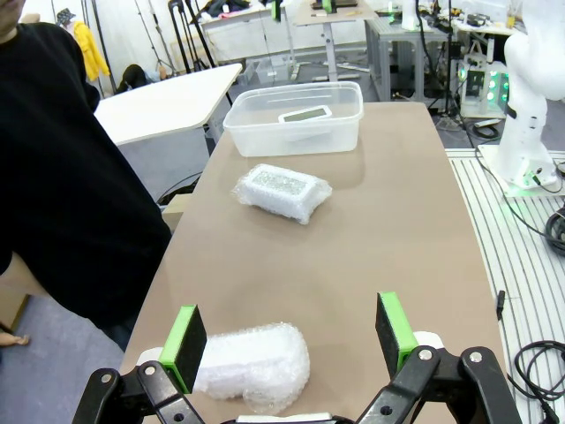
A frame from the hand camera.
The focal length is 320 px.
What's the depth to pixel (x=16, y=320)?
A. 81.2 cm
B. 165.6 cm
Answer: B
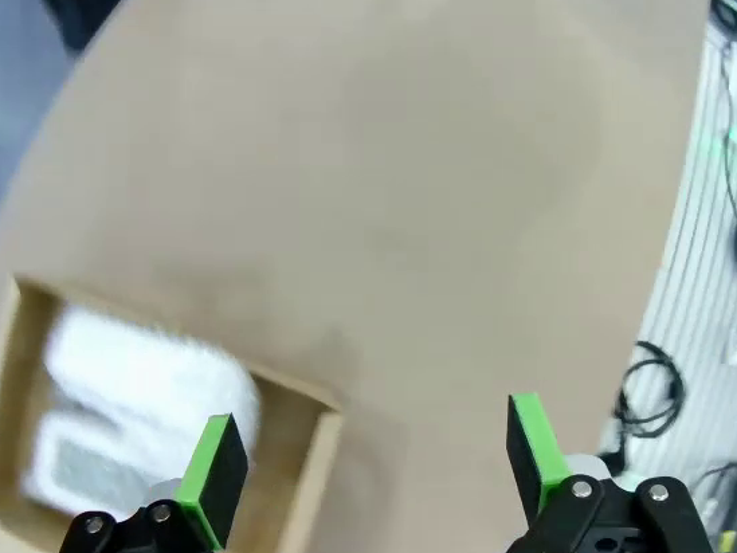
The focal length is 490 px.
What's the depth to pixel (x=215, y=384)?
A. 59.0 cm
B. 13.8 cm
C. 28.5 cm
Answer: C
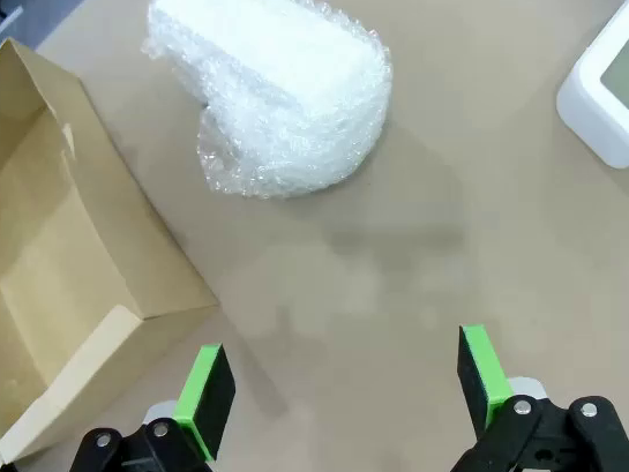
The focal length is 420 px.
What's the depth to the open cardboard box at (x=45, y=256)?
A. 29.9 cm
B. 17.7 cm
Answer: A
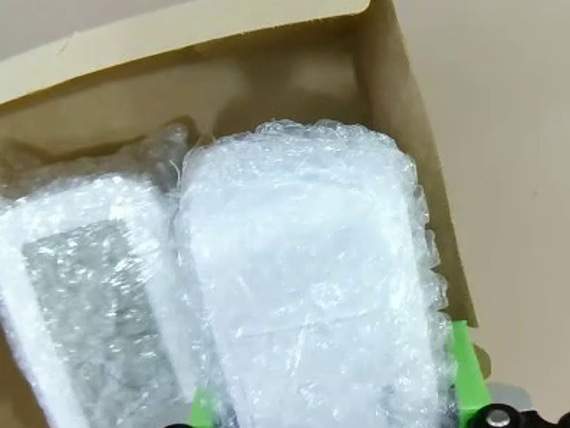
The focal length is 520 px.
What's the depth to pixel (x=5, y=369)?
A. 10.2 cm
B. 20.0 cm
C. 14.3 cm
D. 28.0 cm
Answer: B
